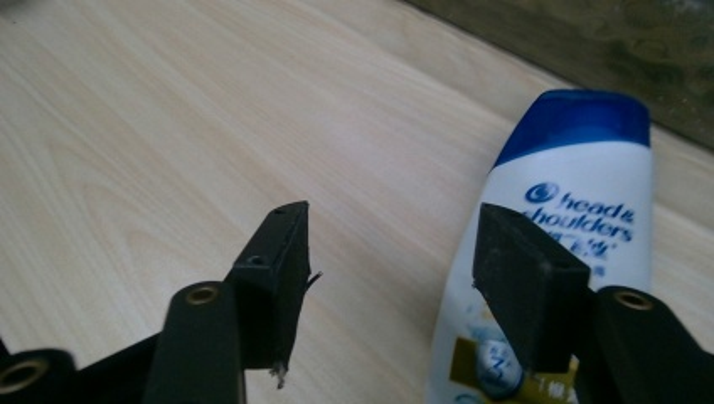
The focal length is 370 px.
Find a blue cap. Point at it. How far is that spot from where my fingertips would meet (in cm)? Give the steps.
Where the fingertips would meet: pixel (385, 223), depth ≈ 11.2 cm
Blue cap: pixel (573, 116), depth ≈ 13.1 cm
Ahead = object depth - fingertip depth = 13.1 - 11.2 = 1.9 cm
Right of the fingertips ≈ 6.9 cm
Down from the fingertips ≈ -3.7 cm
Straight-line distance = √(ahead² + right² + down²) = √(1.9² + 6.9² + (-3.7)²) = 8.1 cm
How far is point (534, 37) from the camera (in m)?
0.166
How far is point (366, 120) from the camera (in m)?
0.183
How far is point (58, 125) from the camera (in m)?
0.210
